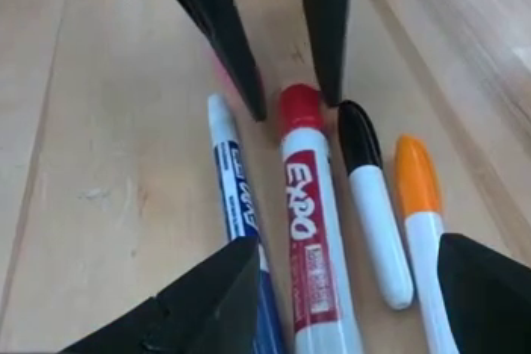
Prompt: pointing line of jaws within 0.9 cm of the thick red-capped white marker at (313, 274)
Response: no

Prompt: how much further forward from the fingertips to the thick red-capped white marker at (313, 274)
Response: about 2.5 cm

